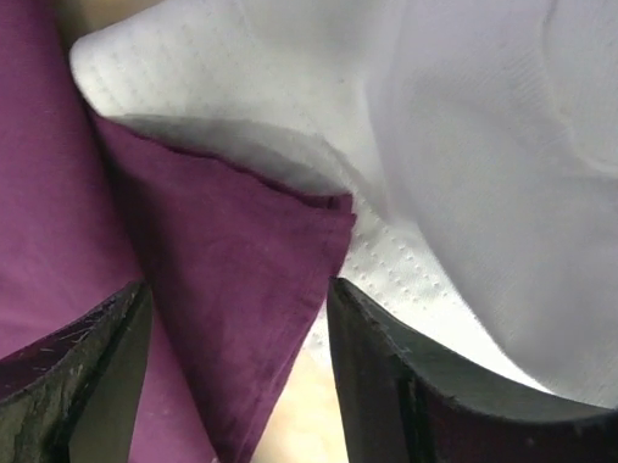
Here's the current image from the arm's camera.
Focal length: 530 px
Depth estimate for the point at 351,110, please. [centimeters] Leave out the unit. -> 13.1
How far off is the point at 168,168 from whoever took this picture (centimeters)? Leave out the unit. -> 15.1
For this image, determine the depth of the point at 368,135. [centimeters] Leave out the unit. -> 13.3
i need the depth for the point at 360,217
[centimeters] Leave out the unit. -> 15.6
What distance separates the point at 368,135 from the point at 168,168 (centimeters)? Leave out the unit. -> 5.9
How much further away from here is the point at 349,141 than the point at 500,219 (centimeters)? Leave out the unit. -> 3.9
camera to the point at 393,229 distance pls
[centimeters] Leave out the unit. -> 15.5
Measure the straight-line distance from the point at 500,219 to the point at 351,110. [centimeters] Leave out the unit. -> 4.8
